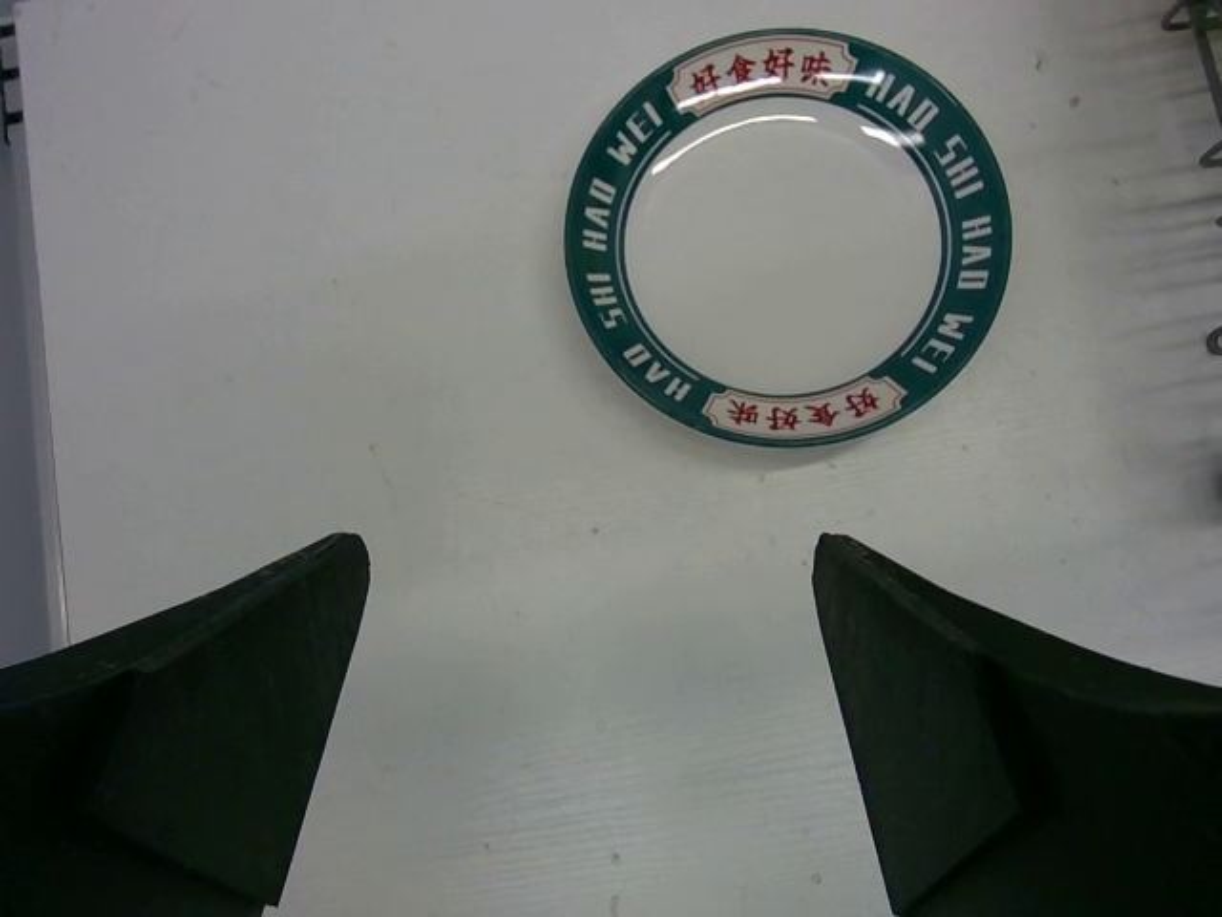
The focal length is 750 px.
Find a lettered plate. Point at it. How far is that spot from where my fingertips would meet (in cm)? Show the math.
Where the fingertips would meet: at (586, 550), depth ≈ 14.9 cm
Lettered plate: at (787, 245), depth ≈ 36.2 cm
Forward = object depth - fingertip depth = 36.2 - 14.9 = 21.3 cm
Right of the fingertips ≈ 8.9 cm
Down from the fingertips ≈ -12.5 cm
Straight-line distance = √(forward² + right² + down²) = √(21.3² + 8.9² + (-12.5)²) = 26.3 cm
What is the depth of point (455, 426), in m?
0.38
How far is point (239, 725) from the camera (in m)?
0.10
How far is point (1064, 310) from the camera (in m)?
0.36
